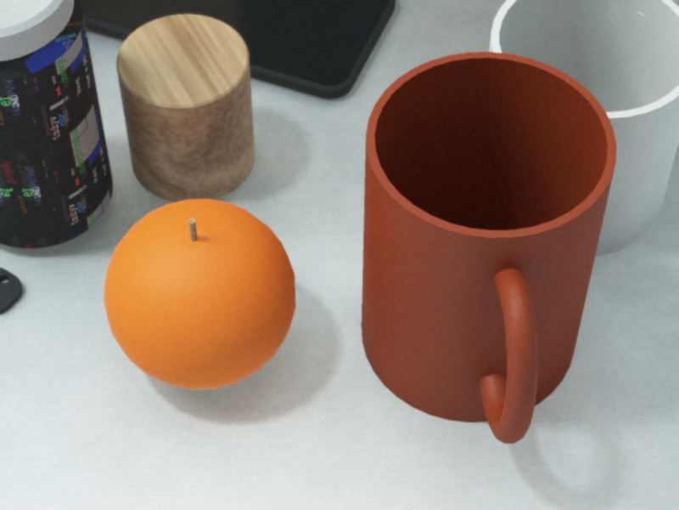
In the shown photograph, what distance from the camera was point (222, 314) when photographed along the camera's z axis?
20.93 inches

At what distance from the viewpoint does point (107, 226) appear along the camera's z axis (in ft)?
2.056

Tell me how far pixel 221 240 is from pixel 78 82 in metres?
0.083

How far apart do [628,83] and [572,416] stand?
150 mm

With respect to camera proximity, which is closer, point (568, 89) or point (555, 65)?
point (568, 89)

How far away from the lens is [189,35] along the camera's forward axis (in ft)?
2.006

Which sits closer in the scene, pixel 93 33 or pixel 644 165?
pixel 644 165

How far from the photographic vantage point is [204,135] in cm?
60.2

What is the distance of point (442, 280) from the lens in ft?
1.656

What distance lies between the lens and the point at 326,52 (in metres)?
0.678

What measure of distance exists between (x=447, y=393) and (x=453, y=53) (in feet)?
0.642

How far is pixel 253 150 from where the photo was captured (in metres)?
0.641

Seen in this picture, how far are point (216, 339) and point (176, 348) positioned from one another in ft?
0.048

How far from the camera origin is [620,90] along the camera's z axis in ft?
2.097

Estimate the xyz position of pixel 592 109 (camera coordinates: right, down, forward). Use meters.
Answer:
(0.086, -0.050, 0.517)

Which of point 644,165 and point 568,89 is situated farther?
point 644,165

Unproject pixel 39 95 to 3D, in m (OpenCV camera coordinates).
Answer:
(-0.109, -0.058, 0.549)
